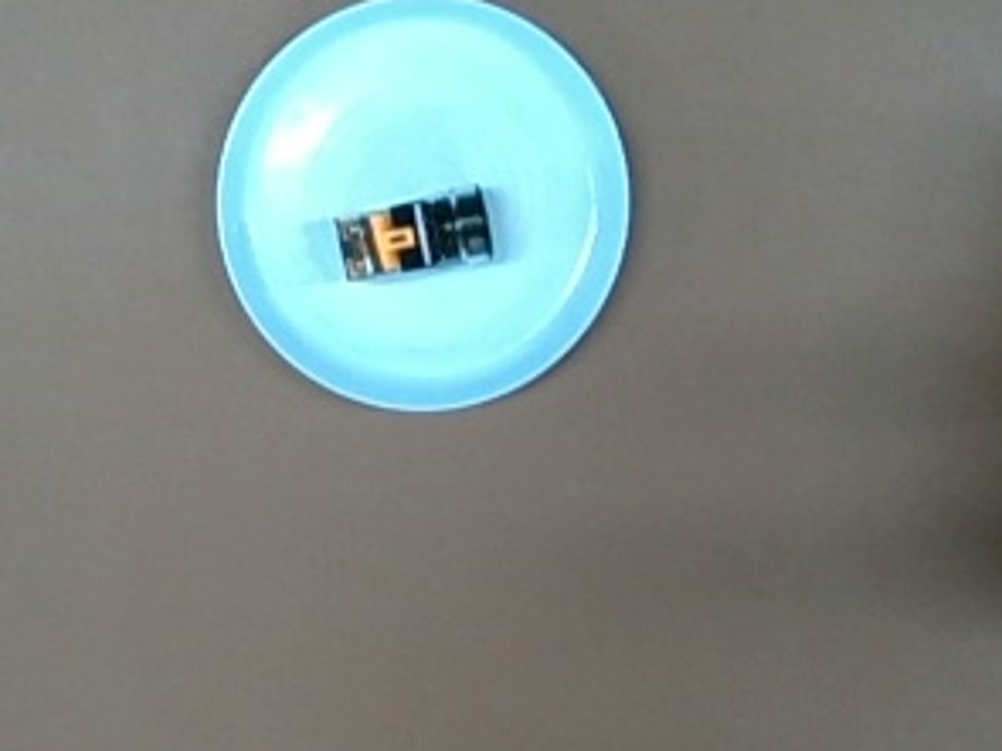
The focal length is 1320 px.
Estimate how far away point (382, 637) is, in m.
0.642
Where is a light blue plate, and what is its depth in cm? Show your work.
Position in the image: (412, 100)
Opposite edges: (219, 202), (626, 202)
Size in pixels = 626 - 219 = 407 px
Actual size ≈ 18.4 cm
Depth = focal length × actual size / size in pixels = 1320 × 18.4 / 407 = 59.7 cm
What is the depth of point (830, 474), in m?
0.620
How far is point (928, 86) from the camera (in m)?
0.591
